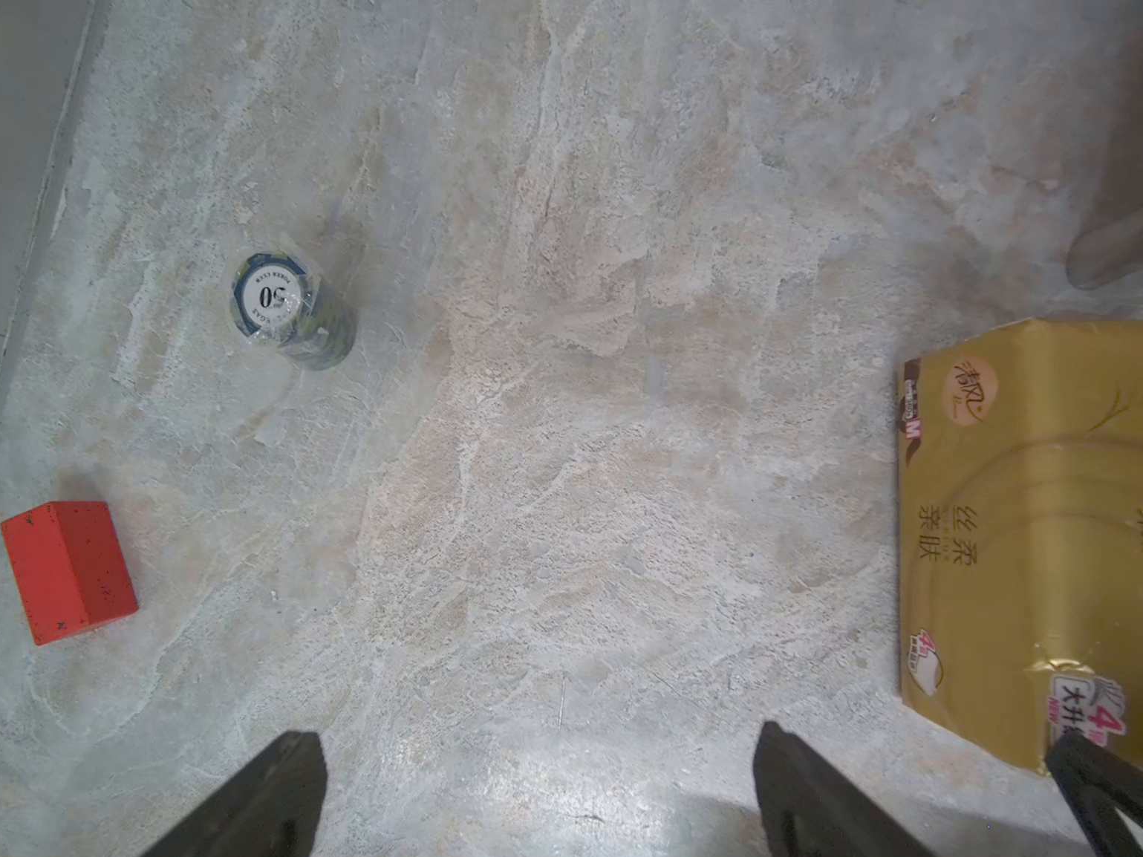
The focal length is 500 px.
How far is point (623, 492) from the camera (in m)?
0.25
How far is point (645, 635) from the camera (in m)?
0.25
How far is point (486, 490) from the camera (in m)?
0.25
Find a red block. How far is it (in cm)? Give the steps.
Position in the image: (63, 546)
Edges: (48, 503), (88, 630)
Size in the image = √((88 - 48)² + (630 - 503)²) = 133 px
True size ≈ 5.8 cm
Depth = focal length · true size / size in the image = 500 · 5.8 / 133 = 21.8 cm
